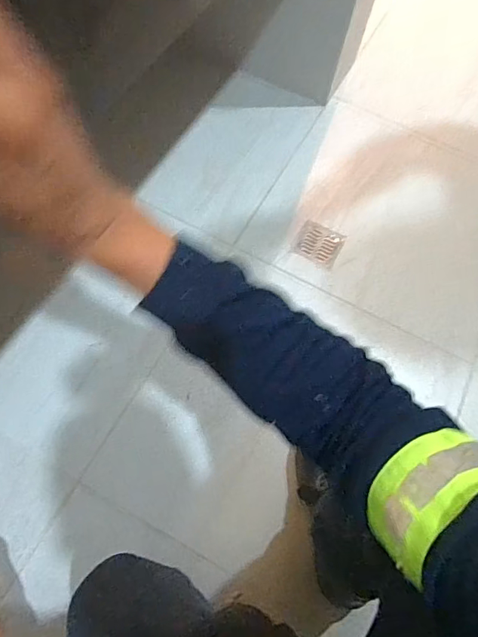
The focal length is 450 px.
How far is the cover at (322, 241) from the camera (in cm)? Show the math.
Edges: (298, 234), (339, 253)
True size ≈ 11.2 cm
Size in pixels = √((339 − 298)² + (253 − 234)²) = 45 px
Depth = focal length × true size ÷ size in pixels = 450 × 11.2 ÷ 45 = 112.0 cm
